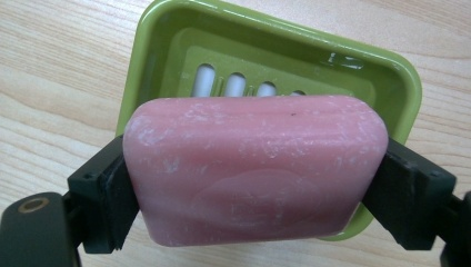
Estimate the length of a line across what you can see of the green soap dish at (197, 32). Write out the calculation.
True size ≈ 12.2 cm
Opposite edges: (130, 66), (416, 75)
Apparent size = √((416 − 130)² + (75 − 66)²) = 286 px
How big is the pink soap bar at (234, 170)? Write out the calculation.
True size ≈ 7.1 cm
Opposite edges: (130, 172), (377, 168)
Apparent size = √((377 − 130)² + (172 − 168)²) = 247 px
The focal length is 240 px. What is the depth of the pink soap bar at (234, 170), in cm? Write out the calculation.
Distance from the camera = focal length × true size / apparent size = 240 × 7.1 / 247 = 6.9 cm
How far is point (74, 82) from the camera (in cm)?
14.1
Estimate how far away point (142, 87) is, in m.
0.107
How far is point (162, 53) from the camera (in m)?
0.115
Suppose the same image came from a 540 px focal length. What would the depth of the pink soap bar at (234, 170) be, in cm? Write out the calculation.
Distance from the camera = focal length × true size / apparent size = 540 × 7.1 / 247 = 15.5 cm
